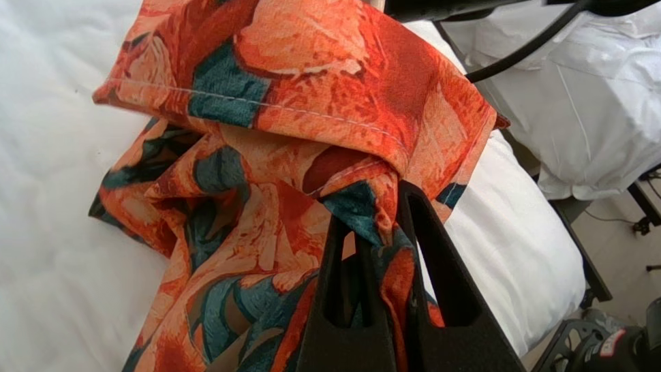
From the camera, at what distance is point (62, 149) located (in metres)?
0.37

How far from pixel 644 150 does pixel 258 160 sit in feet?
3.67

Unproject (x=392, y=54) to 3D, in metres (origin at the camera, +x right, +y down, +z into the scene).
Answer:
(0.018, -0.038, 0.129)

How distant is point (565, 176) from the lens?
3.696 feet

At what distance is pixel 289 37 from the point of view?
4.76 inches

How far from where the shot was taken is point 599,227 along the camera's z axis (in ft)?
5.55

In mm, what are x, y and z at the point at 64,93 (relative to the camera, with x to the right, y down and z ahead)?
(-233, -81, 396)

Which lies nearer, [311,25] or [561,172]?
[311,25]

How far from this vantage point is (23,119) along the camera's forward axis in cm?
36.9

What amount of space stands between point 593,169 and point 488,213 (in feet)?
2.33

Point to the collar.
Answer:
[380,225]

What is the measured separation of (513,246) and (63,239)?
1.536ft

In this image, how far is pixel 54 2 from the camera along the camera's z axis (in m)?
0.42

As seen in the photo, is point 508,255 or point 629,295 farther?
point 629,295

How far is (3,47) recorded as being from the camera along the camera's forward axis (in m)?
0.39

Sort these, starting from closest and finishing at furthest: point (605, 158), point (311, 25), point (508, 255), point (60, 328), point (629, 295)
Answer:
point (311, 25)
point (60, 328)
point (508, 255)
point (605, 158)
point (629, 295)

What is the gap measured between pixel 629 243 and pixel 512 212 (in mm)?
1571

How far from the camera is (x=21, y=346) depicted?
0.960 ft
